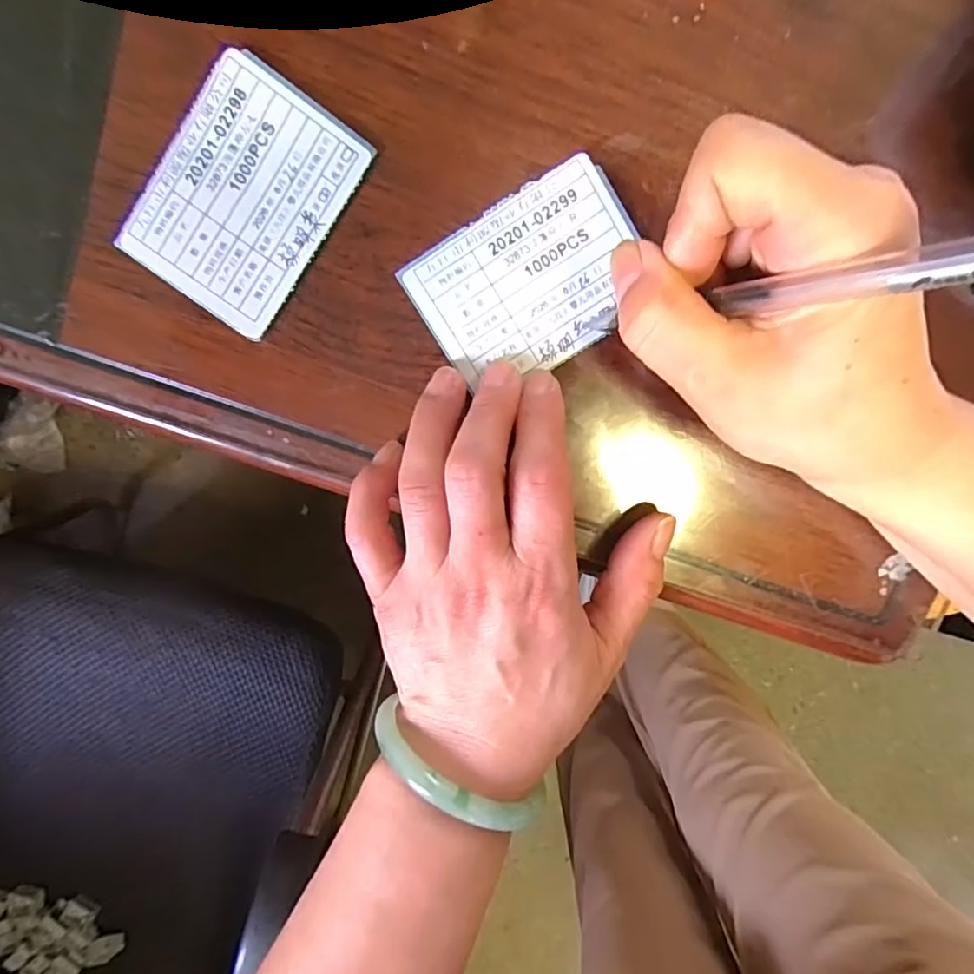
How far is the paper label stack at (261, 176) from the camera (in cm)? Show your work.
Opposite edges: (303, 92), (178, 292)
True size ≈ 8.8 cm
Size in pixels = √((303 − 178)² + (292 − 92)²) = 236 px
Focal length ≈ 560 px
Distance from the camera = focal length × true size ÷ size in pixels = 560 × 8.8 ÷ 236 = 20.9 cm
